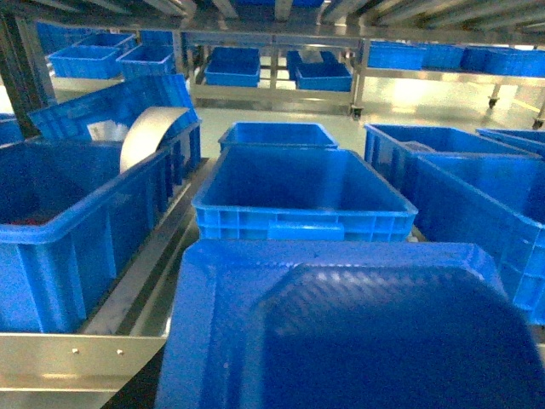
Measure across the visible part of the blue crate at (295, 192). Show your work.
Physical span ≈ 31.2 cm
Opposite edges: (199, 191), (400, 195)
Apparent span = sqrt((400 - 199)^2 + (195 - 191)^2) = 201 px
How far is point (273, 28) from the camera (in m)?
1.052
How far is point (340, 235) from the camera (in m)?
0.465
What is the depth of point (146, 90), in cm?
83.8
